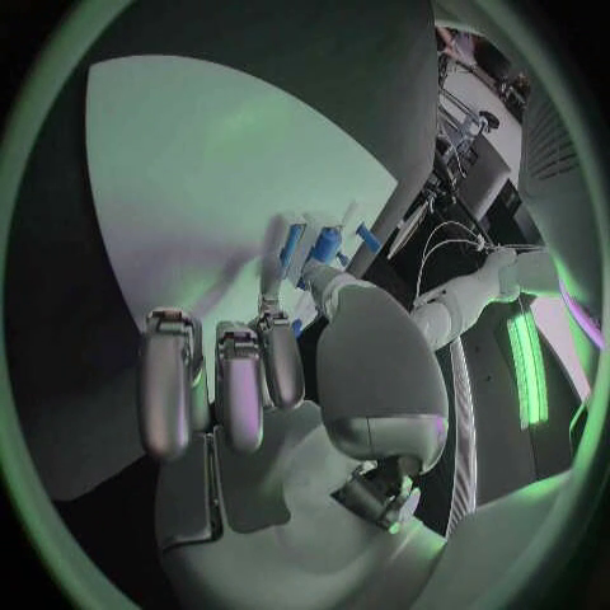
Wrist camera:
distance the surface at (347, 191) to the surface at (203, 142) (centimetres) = 15.2
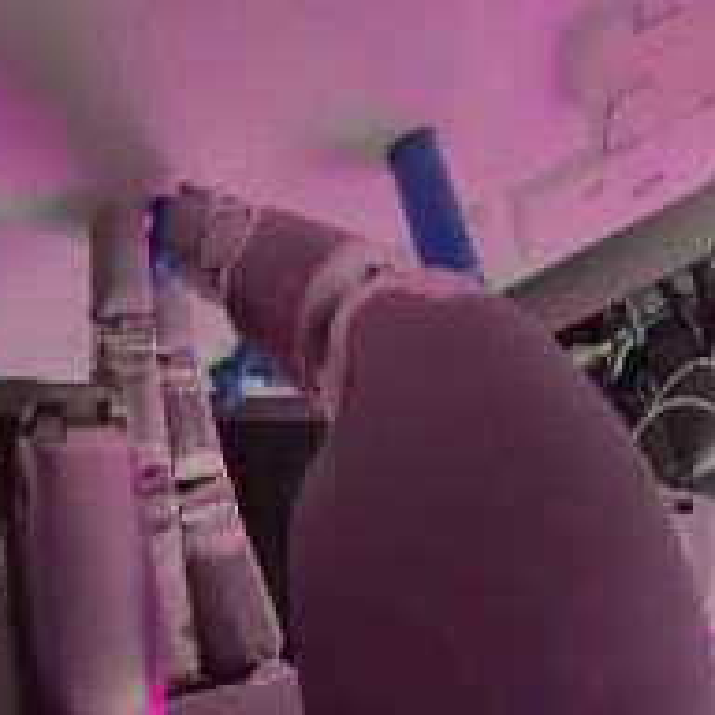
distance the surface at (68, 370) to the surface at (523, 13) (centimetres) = 22.1
